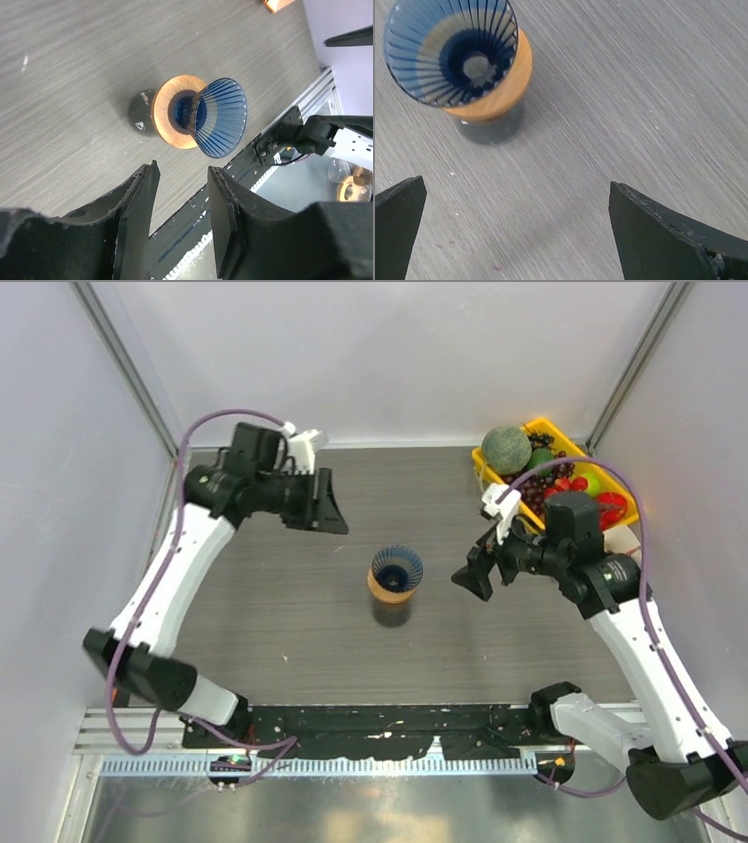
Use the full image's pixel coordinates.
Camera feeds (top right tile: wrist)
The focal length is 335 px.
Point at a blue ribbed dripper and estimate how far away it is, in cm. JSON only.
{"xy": [453, 39], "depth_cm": 27.8}
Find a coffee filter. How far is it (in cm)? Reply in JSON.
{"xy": [433, 47], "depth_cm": 26.7}
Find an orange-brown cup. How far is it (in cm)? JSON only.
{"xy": [504, 92], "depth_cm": 27.8}
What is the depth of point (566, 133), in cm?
41.6
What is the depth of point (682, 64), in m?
0.429
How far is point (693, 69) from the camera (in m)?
0.427
